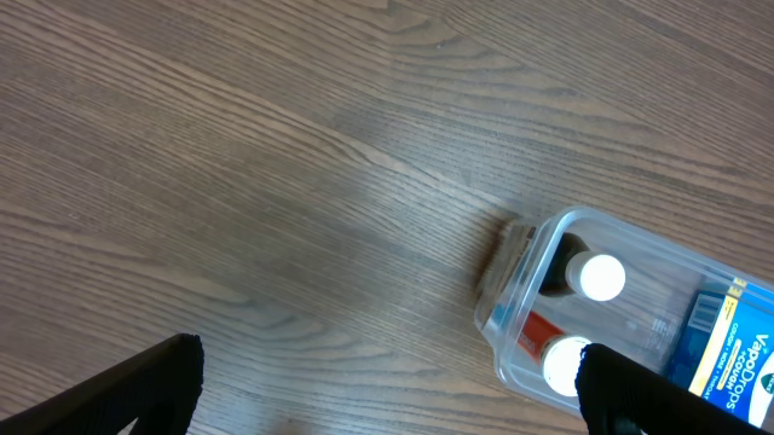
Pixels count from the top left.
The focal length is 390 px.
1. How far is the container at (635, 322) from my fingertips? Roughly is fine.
37 centimetres
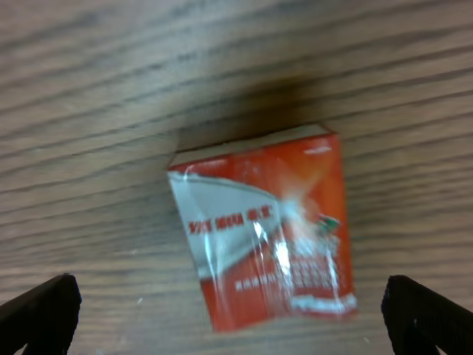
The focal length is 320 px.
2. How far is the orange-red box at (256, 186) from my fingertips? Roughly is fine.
5 centimetres
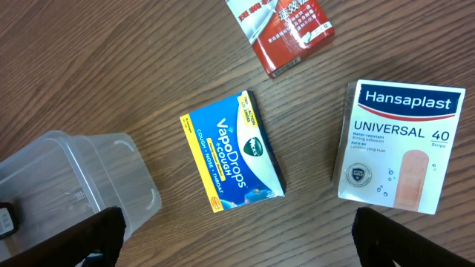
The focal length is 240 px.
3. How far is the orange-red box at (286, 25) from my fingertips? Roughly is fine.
19 centimetres
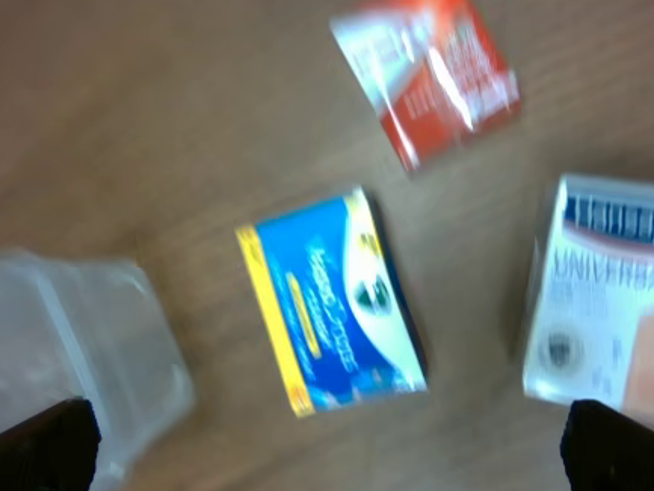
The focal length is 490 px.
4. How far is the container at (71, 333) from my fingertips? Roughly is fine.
20 centimetres
